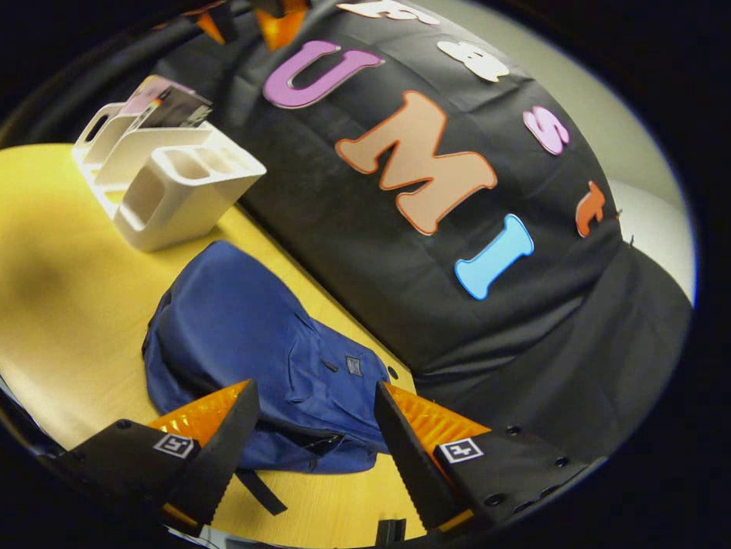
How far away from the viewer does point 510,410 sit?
615mm

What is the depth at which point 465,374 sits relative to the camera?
810 millimetres

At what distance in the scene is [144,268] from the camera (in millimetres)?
242

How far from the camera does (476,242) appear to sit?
66.9cm

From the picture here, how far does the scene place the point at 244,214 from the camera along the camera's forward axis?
604mm

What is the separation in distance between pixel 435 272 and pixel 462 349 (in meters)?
0.35

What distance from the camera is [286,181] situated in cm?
57.1

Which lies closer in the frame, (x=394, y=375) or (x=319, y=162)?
(x=319, y=162)

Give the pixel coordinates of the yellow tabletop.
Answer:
(55, 306)

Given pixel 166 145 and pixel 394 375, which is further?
pixel 394 375

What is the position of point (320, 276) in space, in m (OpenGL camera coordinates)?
(-0.123, -0.005, -0.680)

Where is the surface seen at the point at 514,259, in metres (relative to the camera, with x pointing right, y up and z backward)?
(0.480, 0.058, -0.692)

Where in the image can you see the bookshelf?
[171, 170]

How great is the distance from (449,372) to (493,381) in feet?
0.61

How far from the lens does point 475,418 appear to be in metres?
0.69

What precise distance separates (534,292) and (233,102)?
112.8cm

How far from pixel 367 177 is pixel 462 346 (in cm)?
68.0

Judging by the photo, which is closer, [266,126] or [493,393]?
[266,126]

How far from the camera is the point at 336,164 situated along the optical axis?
1.810 ft
